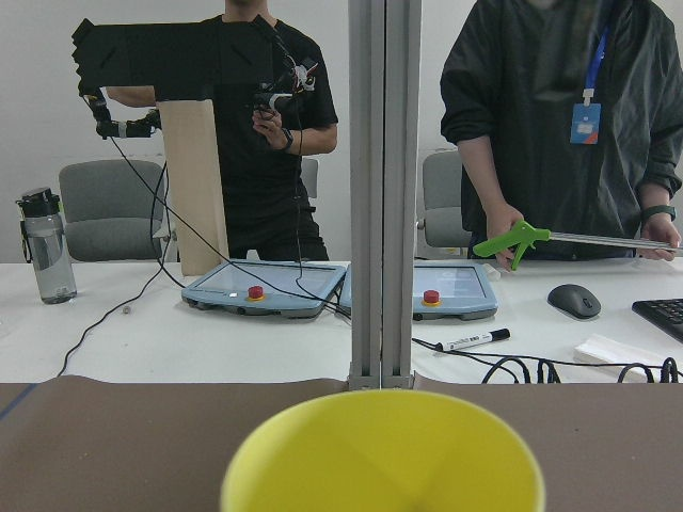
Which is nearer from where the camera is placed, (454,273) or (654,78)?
(454,273)

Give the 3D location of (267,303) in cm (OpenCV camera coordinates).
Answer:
(-14.2, 8.5, 94.3)

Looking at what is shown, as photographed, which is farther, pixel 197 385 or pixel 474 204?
pixel 474 204

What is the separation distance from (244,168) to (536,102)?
77.3cm

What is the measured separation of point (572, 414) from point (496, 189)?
0.771 metres

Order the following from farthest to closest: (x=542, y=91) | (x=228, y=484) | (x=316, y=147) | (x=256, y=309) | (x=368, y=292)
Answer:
(x=316, y=147) > (x=542, y=91) > (x=256, y=309) > (x=368, y=292) > (x=228, y=484)

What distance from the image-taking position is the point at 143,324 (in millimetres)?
941

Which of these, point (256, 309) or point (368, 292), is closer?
point (368, 292)

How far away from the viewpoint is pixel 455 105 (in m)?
1.192

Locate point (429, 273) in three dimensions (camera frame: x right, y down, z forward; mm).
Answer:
(189, 32, 1071)

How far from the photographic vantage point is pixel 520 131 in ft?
3.812

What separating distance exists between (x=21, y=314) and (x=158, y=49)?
60.3 cm

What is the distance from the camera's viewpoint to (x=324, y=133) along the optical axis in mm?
1422

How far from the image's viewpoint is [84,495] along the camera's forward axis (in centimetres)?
41.6

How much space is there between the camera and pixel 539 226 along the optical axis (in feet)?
3.941

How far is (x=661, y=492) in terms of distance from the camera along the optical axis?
40.4cm

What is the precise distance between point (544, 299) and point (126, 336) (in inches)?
32.15

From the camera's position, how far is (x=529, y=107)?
1139 mm

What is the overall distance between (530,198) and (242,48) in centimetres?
73.6

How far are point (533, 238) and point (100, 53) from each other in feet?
3.199

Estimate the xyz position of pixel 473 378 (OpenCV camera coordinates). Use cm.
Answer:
(19.7, 17.9, 74.4)

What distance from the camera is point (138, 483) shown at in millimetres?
427

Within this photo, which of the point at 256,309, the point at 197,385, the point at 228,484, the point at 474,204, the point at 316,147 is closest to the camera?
the point at 228,484
